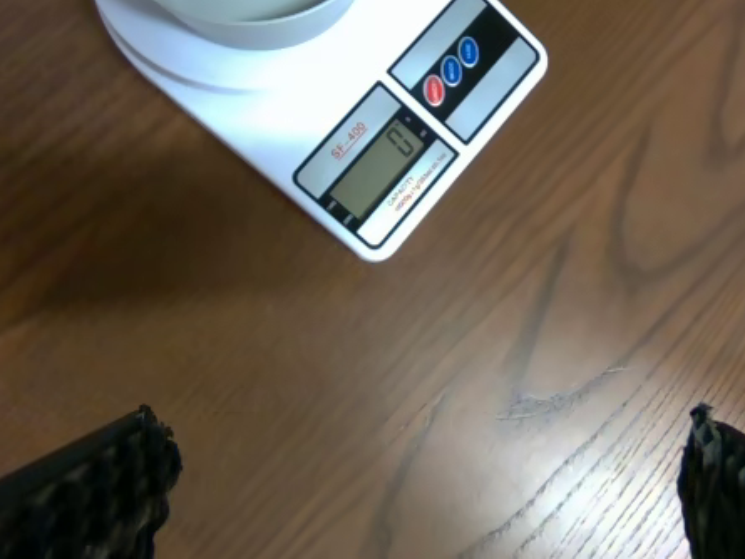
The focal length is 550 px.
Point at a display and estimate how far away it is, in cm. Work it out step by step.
Location: (367, 181)
Edges: (345, 206), (409, 131)
Span in pixels = sqrt((409 - 345)^2 + (206 - 131)^2) = 99 px
Real span ≈ 5.0 cm
Distance = focal length * real span / span in pixels = 550 * 5.0 / 99 = 27.8 cm
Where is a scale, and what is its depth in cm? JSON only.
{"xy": [364, 112], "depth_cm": 27.2}
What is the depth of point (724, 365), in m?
0.307
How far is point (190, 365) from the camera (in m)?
0.267
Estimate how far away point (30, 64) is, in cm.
27.2
